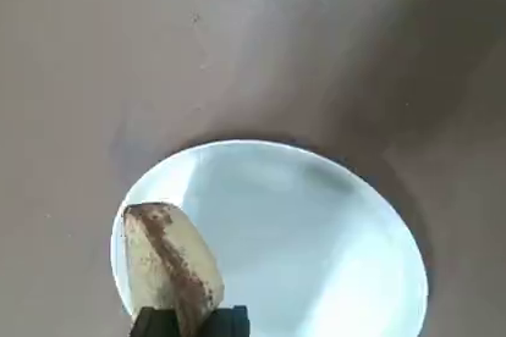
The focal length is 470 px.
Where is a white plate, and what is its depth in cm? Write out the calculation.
Position in the image: (322, 260)
Opposite edges: (131, 189), (420, 326)
Apparent size = √((420 - 131)² + (326 - 189)²) = 320 px
Physical size ≈ 18.1 cm
Depth = focal length · physical size / apparent size = 470 · 18.1 / 320 = 26.6 cm
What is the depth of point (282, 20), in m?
0.224
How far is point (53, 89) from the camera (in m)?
0.276
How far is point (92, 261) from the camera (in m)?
0.331
